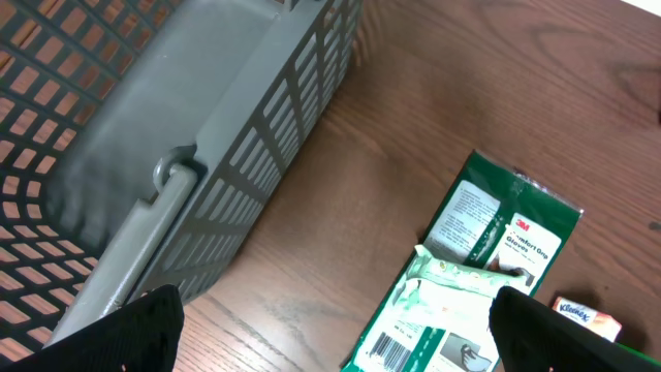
- depth of the surface at <391, 87>
- ~432 millimeters
- For this image, is the surface at <263, 311> less than 780 millimeters away from the camera? Return a boolean.
- True
- What's the range from the camera to the surface at <607, 343>?
- ~63 millimeters
- the depth at the surface at <139, 291>?
- ~139 millimeters
- What is the distance between the camera and the surface at <246, 118>?
- ~141 millimeters
- Along the viewing direction, how far away is the surface at <252, 94>?
- ~142 millimeters
- Please tell me the depth of the surface at <93, 247> as seen from the camera.
- ~380 millimeters
